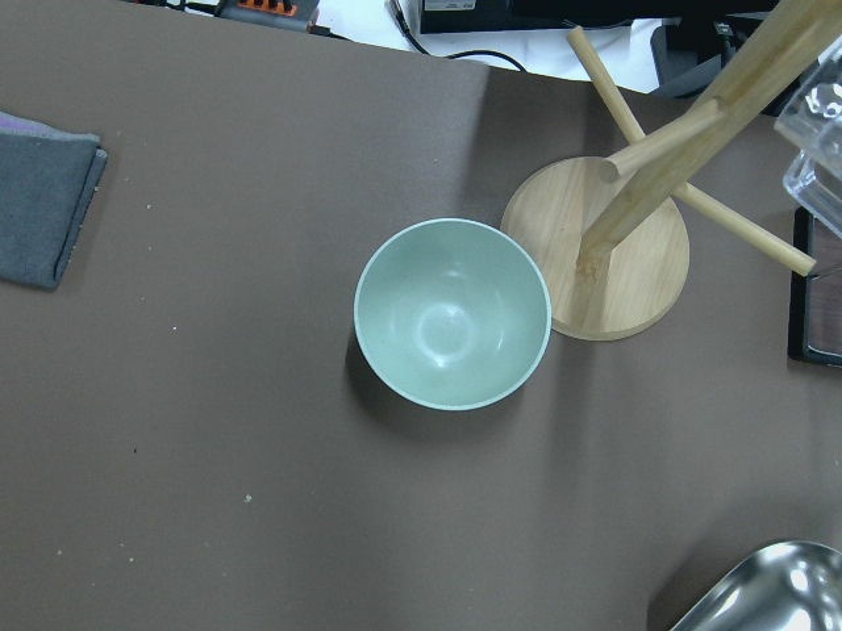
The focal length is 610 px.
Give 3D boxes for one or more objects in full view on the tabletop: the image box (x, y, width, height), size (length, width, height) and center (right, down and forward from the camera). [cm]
light green bowl: [354, 218, 197, 192], [13.1, 12.9, 5.2], [2.1, 0.2, 44.2] cm

